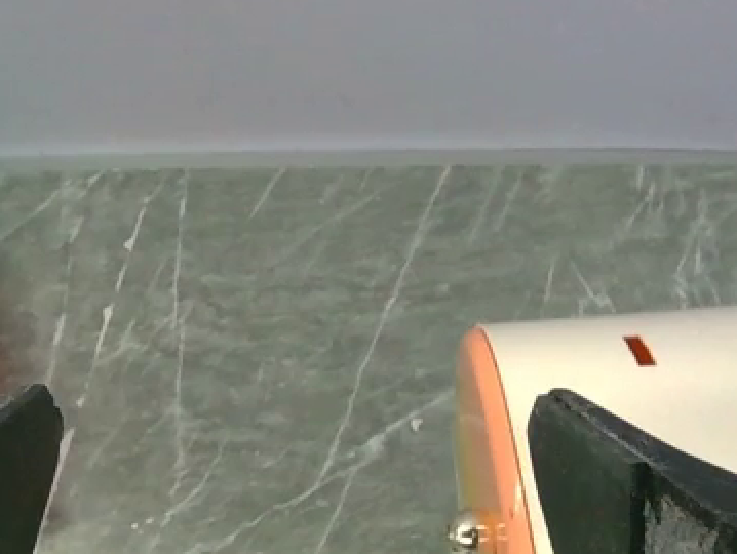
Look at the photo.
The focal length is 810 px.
* **the spot at pixel <538, 452> depth (from camera):** 146 mm
* **which farther the spot at pixel <532, 146> vs the spot at pixel <76, 401>:** the spot at pixel <532, 146>
* **the spot at pixel <471, 546>/the spot at pixel <308, 60> farther from lens:** the spot at pixel <308, 60>
* **the spot at pixel <183, 507> camera distance:** 553 mm
* **the spot at pixel <471, 546> / the spot at pixel <538, 452> distance:** 182 mm
